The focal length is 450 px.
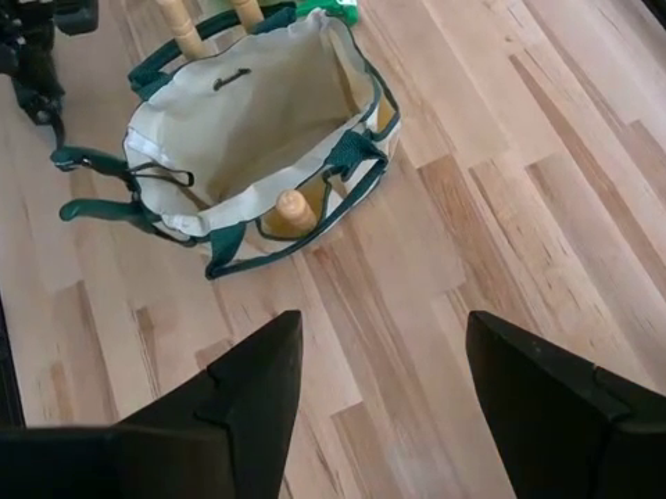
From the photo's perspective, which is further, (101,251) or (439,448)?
(101,251)

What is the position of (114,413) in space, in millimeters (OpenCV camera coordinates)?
(-209, 157, 433)

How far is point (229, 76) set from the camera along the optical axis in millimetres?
355

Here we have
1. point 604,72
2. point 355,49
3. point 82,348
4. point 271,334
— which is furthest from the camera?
point 82,348

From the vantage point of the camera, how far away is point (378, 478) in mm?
374

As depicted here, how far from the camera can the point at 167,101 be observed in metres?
0.338

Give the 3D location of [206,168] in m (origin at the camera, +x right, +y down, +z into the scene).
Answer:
(-0.114, -0.073, 0.409)

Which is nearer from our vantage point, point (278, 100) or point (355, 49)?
point (355, 49)

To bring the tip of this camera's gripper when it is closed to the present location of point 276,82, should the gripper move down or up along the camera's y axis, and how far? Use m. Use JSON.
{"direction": "up", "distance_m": 0.159}

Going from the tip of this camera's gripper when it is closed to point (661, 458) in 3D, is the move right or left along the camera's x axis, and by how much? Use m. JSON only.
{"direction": "right", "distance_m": 0.022}

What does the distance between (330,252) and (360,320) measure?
0.232 feet

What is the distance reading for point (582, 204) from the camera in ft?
1.295

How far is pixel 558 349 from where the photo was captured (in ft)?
0.262

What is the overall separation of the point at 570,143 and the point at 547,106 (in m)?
0.044

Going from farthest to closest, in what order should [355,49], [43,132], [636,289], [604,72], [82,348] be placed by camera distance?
[43,132], [82,348], [604,72], [636,289], [355,49]

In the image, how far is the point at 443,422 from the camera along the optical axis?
37.5cm

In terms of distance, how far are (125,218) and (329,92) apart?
0.667ft

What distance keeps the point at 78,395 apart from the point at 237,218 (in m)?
0.280

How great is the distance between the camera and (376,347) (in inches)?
15.79

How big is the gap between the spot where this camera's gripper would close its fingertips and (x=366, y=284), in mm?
308

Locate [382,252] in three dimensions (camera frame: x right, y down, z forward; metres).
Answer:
(0.047, 0.003, 0.421)

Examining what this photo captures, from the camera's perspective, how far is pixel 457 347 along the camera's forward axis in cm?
38.7

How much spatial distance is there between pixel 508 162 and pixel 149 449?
0.432 metres

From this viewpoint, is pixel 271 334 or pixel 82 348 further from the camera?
pixel 82 348

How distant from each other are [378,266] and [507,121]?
0.624 ft

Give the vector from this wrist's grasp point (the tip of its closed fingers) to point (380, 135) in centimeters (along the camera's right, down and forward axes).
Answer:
(2.1, -10.4, 22.4)

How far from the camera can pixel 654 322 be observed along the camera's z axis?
1.184 ft
